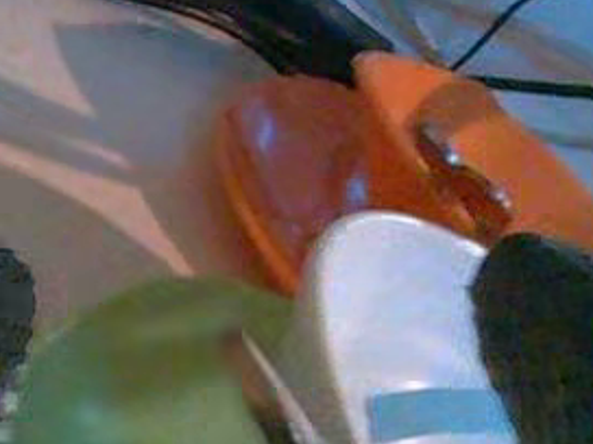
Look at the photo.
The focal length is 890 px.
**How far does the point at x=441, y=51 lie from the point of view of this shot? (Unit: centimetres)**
52.2cm

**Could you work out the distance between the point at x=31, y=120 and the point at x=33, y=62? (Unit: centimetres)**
3.7cm

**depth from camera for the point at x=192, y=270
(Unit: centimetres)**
28.5cm

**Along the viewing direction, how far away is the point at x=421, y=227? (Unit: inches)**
8.3in

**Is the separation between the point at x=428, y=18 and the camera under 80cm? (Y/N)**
Y

